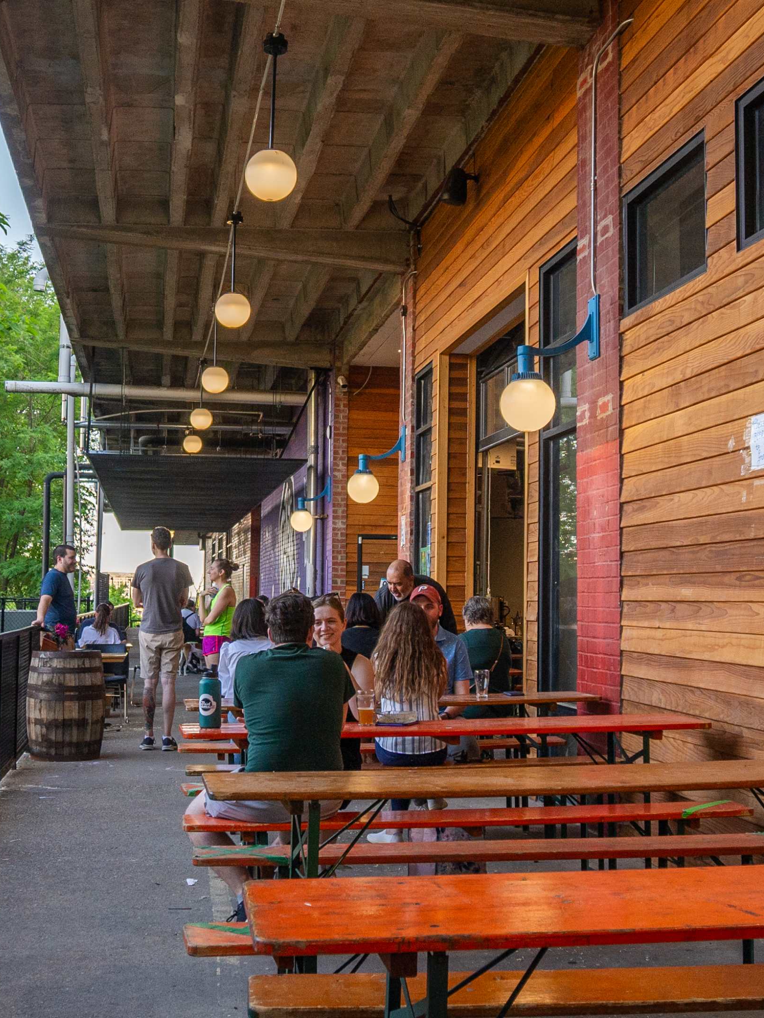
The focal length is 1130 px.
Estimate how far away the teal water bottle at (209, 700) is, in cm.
654.7
